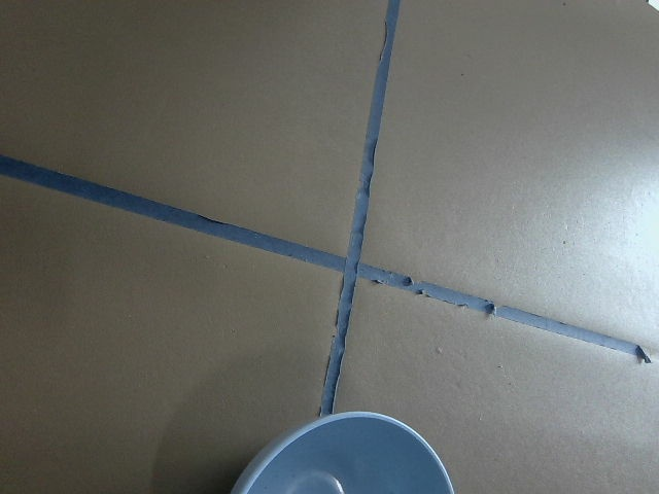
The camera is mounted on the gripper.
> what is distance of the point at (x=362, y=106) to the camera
346 millimetres
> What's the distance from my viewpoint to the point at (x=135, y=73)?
280 millimetres
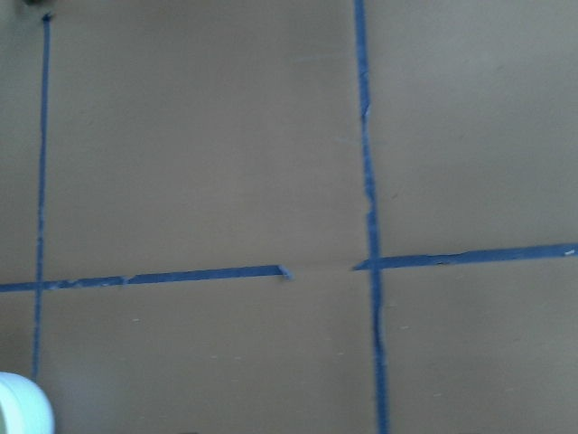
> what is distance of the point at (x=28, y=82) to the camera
538 millimetres
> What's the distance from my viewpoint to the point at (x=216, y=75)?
446 millimetres
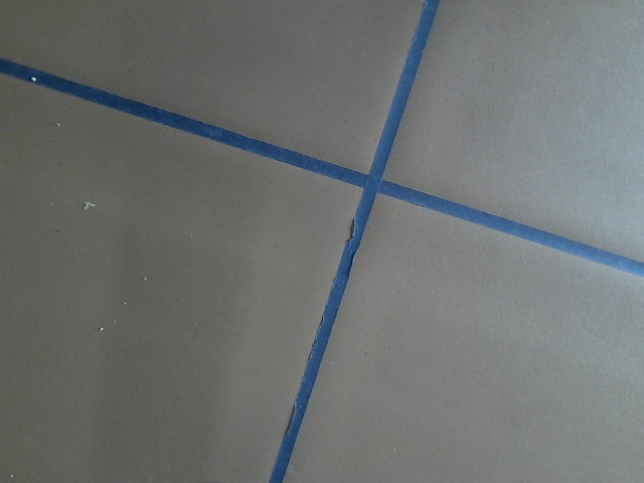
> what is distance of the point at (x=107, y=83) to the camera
326 millimetres
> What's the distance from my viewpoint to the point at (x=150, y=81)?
327 millimetres
